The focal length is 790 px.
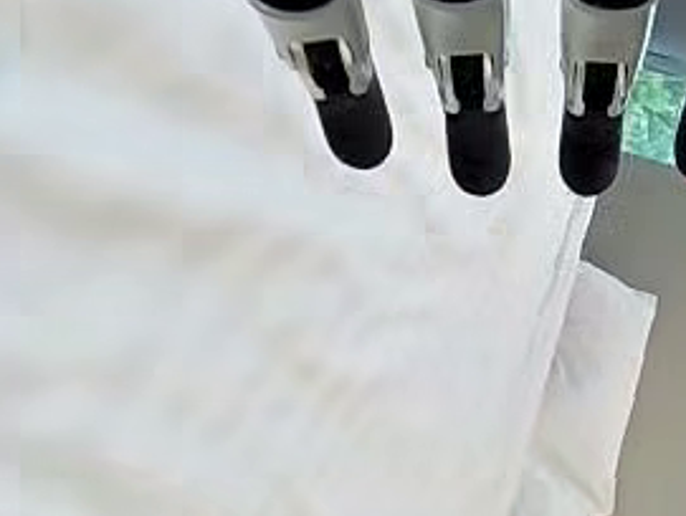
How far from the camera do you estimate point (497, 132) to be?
0.18 m

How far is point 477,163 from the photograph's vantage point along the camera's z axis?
0.19 meters

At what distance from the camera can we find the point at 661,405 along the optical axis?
1483 mm

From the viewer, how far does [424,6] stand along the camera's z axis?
143 millimetres

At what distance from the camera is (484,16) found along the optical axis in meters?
0.15
